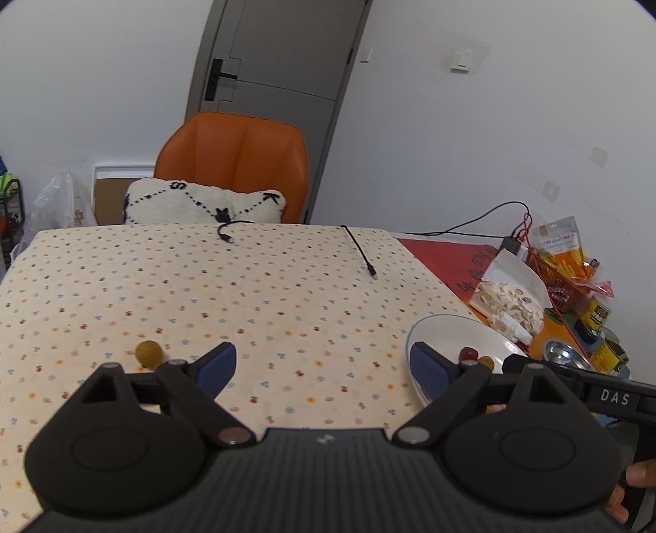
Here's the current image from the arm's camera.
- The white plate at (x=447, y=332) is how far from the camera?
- The z-distance from the camera to the white plate at (x=447, y=332) is 0.365 m.
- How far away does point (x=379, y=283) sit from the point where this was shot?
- Point (x=379, y=283) lies at roughly 0.479 m from the camera.
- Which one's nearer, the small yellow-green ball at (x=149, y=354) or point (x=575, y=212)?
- Of the small yellow-green ball at (x=149, y=354) and point (x=575, y=212), nearest the camera position is the small yellow-green ball at (x=149, y=354).
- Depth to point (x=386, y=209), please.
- The distance from the camera to point (x=386, y=209) is 1.389 m.
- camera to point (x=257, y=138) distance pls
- In this image, the depth of point (x=257, y=138) is roughly 0.858 m.
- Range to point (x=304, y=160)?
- Looking through the camera, point (x=304, y=160) is about 0.846 m away.
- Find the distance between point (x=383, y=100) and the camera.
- The camera's distance to point (x=383, y=100) comes out to 1.338 m.
